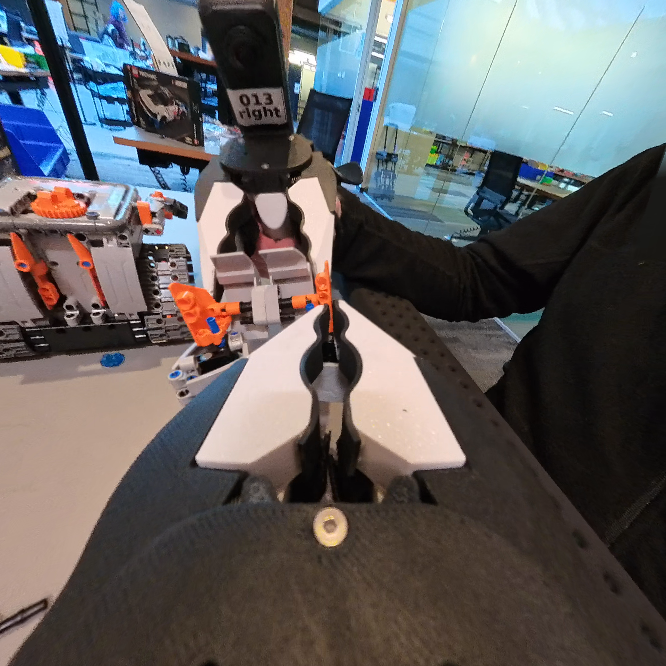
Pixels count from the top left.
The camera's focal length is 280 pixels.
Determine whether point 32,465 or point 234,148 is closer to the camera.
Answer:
point 32,465
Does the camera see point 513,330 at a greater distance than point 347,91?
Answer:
No.
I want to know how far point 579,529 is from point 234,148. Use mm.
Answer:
368
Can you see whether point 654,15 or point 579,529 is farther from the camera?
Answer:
point 654,15
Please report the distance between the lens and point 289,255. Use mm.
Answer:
155
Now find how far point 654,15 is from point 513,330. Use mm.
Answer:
1670
